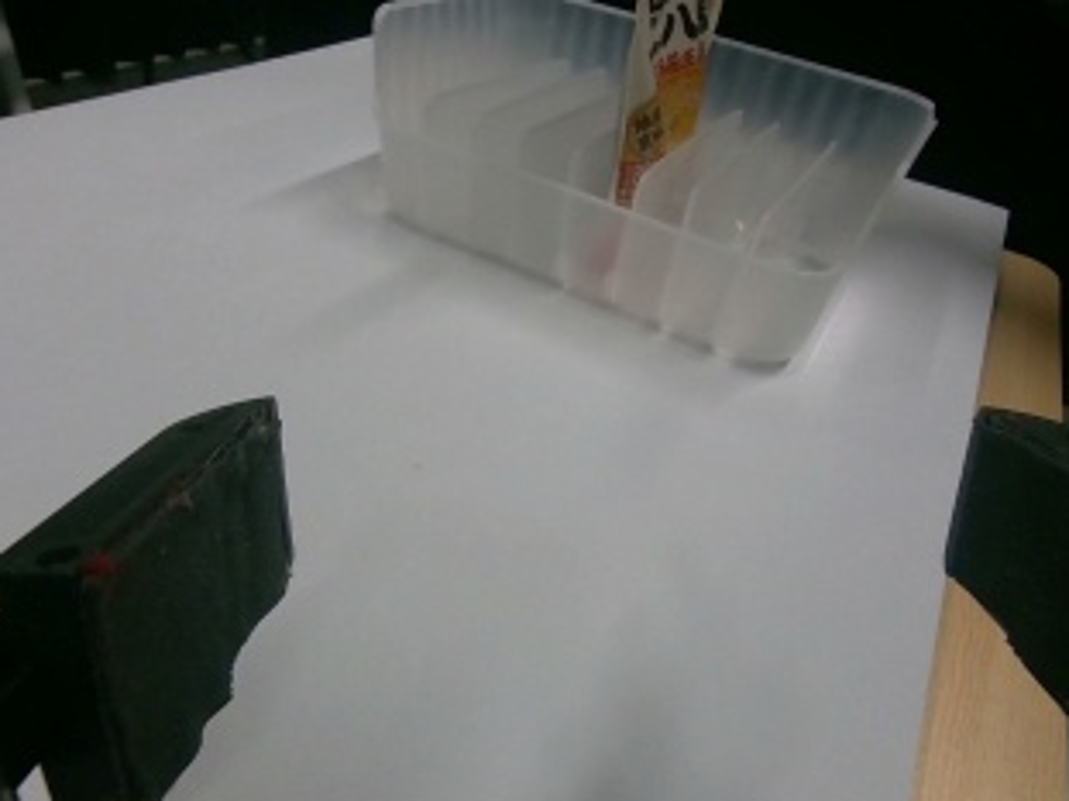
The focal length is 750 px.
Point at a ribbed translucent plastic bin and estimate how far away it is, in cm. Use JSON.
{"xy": [720, 262], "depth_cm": 28.7}
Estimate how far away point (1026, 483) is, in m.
0.070
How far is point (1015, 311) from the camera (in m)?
0.424
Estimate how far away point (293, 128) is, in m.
0.439
